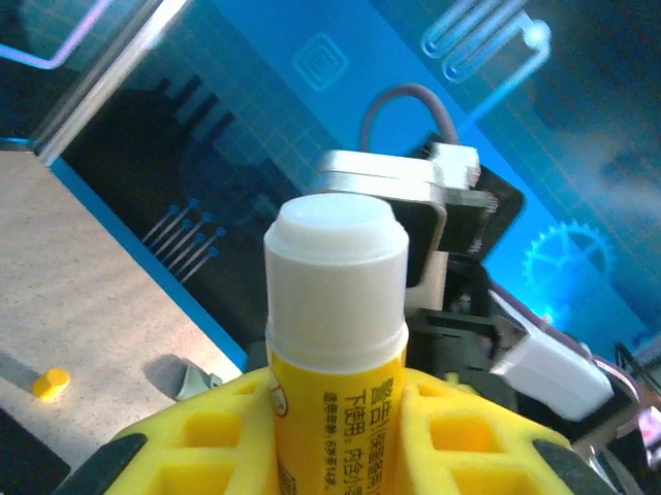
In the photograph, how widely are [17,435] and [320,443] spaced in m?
0.43

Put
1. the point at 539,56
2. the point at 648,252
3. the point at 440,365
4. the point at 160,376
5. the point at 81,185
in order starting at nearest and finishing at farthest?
the point at 440,365 → the point at 160,376 → the point at 539,56 → the point at 648,252 → the point at 81,185

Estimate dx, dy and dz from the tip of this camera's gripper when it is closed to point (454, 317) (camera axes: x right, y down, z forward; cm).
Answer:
(5.3, -0.4, 8.3)

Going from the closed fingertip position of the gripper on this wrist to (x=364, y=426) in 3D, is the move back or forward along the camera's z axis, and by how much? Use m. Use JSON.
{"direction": "back", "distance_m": 0.027}

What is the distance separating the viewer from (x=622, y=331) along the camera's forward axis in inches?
28.29

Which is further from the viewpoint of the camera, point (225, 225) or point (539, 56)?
point (225, 225)

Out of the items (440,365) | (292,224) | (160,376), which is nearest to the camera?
(292,224)

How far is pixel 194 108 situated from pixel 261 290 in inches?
14.15

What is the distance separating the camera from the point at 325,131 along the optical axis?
0.71 meters

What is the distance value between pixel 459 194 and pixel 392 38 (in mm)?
639

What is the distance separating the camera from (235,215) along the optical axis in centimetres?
76.0

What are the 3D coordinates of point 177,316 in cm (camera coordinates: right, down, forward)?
(-27.0, 12.2, 70.6)

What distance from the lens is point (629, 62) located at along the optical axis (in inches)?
24.62

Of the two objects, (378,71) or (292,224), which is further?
(378,71)

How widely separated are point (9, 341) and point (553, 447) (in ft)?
1.82

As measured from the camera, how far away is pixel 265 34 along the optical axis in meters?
0.69

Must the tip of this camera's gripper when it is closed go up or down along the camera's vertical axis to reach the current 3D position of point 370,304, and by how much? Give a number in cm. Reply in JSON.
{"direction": "up", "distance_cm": 2.6}

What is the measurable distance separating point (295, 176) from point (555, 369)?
525mm

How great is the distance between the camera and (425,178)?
0.12 m

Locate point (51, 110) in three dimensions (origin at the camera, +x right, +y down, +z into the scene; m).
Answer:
(-0.506, -0.247, 0.720)

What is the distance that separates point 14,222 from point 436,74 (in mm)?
682

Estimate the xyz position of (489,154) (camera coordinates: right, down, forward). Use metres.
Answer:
(0.270, -0.158, 0.682)

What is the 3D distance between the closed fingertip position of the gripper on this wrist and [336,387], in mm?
34

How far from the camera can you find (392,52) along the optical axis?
66.9 cm

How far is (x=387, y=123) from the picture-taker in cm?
69.4

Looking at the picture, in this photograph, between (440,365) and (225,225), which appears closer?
(440,365)

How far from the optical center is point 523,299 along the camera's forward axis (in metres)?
0.73
